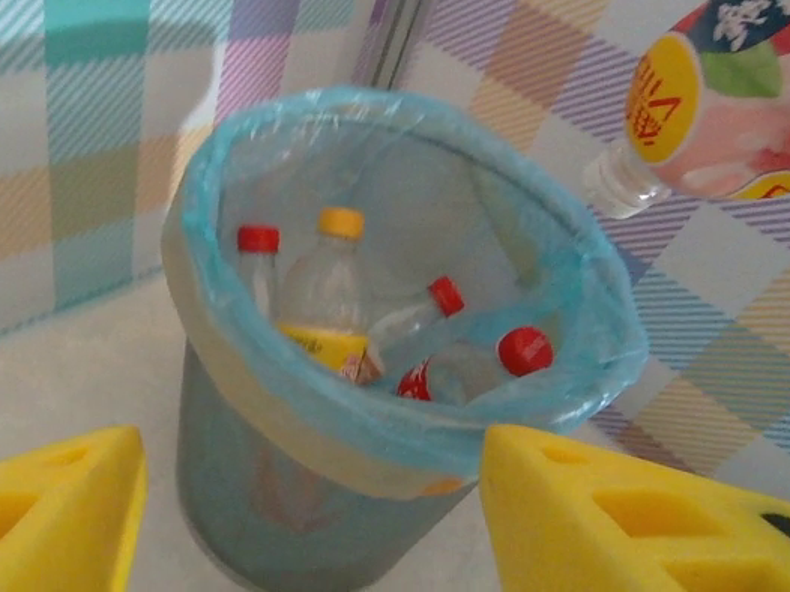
(1) If the pink plastic bottle at (712,99) were pushed sideways toward the image's middle, would it go left or right?
Solution: Left
(2) Relative to the pink plastic bottle at (712,99), which way, right or left in the camera view, is the gripper's sideways misalignment?
Solution: Left
